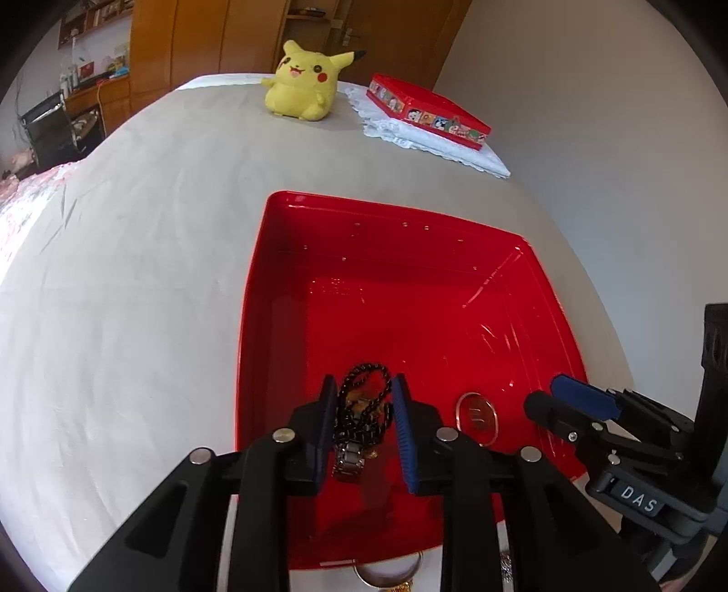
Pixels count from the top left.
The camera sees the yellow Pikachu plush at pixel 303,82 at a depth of 0.34 meters.
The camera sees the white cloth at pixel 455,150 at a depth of 0.48 meters.
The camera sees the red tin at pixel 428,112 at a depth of 0.45 meters.
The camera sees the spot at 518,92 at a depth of 1.03 meters.
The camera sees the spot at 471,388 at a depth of 0.22 meters.
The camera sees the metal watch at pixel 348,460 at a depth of 0.15 meters.
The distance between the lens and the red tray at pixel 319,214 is 0.21 meters.
